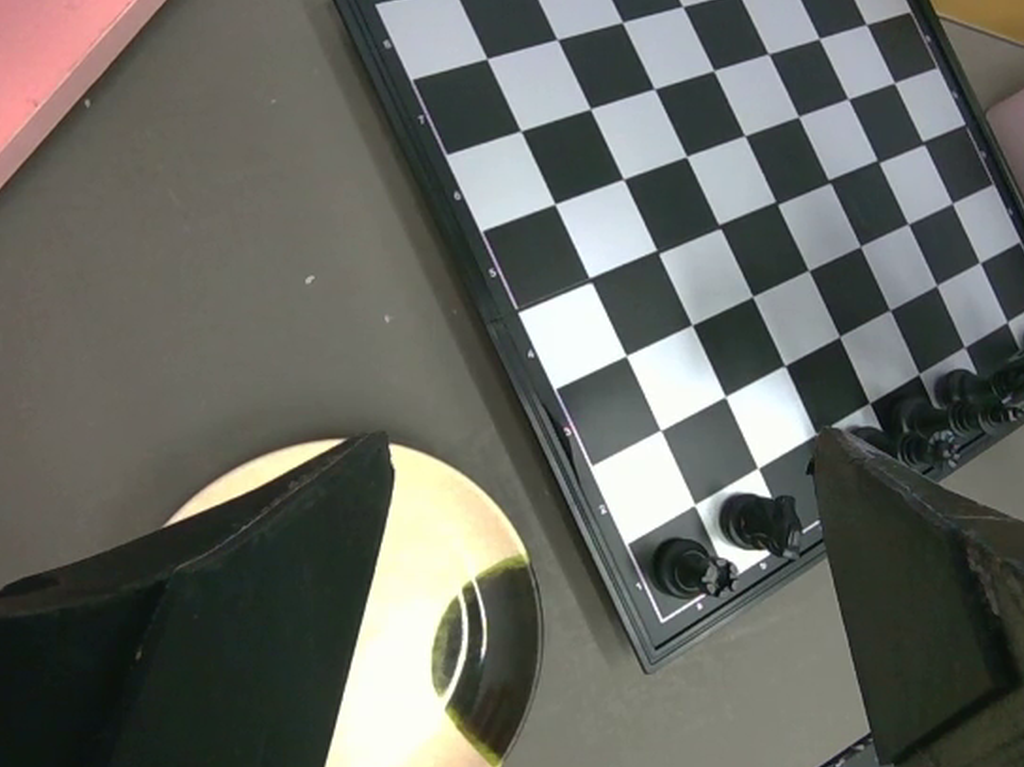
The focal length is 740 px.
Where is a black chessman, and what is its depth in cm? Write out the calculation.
Position in the image: (687, 571)
Edges: (695, 541), (695, 596)
Size in the image = 596 - 541 = 55 px
Real size ≈ 2.2 cm
Depth = focal length * real size / size in the image = 740 * 2.2 / 55 = 29.6 cm
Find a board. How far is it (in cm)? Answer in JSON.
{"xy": [691, 132], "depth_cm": 34.9}
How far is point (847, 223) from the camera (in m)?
0.371
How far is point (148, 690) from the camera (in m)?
0.072
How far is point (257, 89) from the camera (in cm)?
30.6
